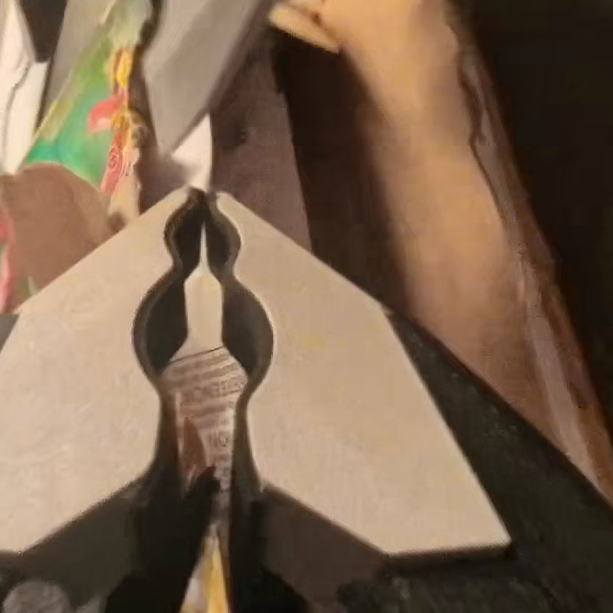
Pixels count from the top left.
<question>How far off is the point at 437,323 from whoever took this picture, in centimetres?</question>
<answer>Somewhere near 15.7 cm.</answer>
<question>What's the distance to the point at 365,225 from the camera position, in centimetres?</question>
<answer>Roughly 17.8 cm from the viewpoint.</answer>
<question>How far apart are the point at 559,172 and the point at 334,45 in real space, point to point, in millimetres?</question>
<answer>~78 mm</answer>
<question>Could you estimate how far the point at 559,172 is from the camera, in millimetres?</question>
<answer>I'd estimate 144 mm.</answer>
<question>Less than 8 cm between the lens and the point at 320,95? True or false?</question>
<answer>false</answer>
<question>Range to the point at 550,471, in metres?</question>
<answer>The depth is 0.080 m.</answer>
